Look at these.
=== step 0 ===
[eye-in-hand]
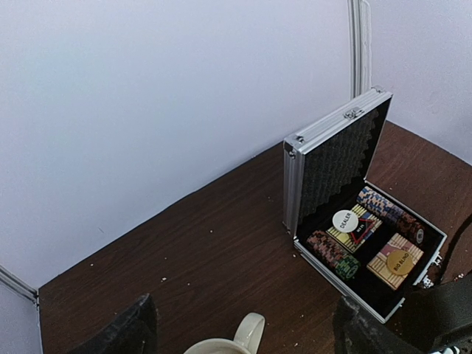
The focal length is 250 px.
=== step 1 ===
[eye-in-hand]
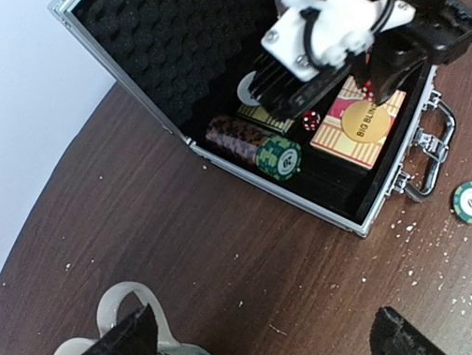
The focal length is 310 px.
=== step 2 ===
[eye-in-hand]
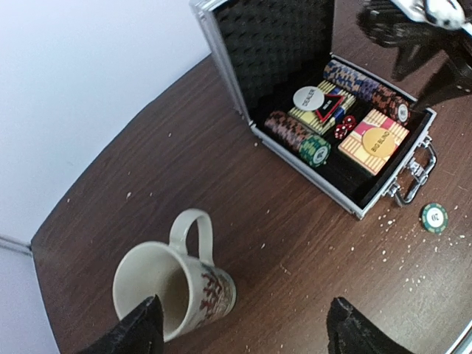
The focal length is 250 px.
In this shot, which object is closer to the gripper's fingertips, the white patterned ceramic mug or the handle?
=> The white patterned ceramic mug.
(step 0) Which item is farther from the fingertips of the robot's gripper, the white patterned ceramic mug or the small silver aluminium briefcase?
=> The small silver aluminium briefcase.
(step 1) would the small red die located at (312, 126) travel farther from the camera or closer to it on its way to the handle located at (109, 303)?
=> Closer.
